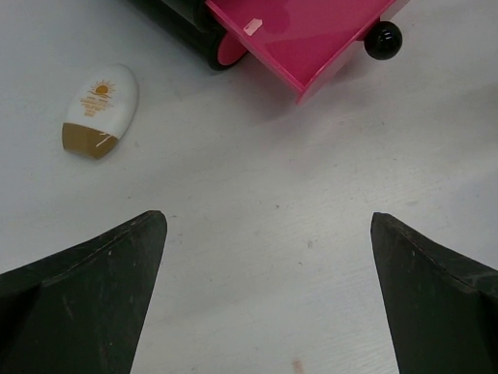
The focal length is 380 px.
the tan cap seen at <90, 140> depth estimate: 34.9 centimetres
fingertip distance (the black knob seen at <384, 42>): 21.5 centimetres
